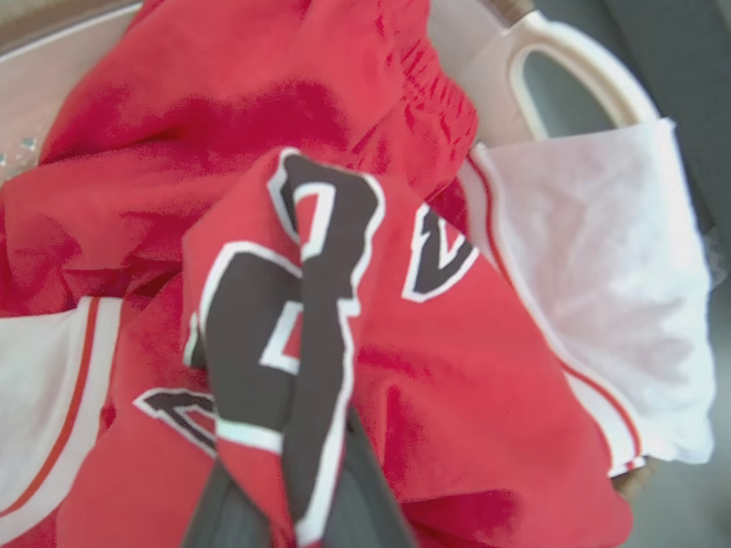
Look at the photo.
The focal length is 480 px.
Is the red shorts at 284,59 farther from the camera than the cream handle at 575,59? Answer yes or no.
no
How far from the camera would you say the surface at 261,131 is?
15.2 centimeters
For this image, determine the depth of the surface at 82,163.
15.7 centimeters
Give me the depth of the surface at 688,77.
34.3 centimeters
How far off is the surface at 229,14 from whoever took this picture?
13.7 centimeters
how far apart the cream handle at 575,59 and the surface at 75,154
18.2 centimeters
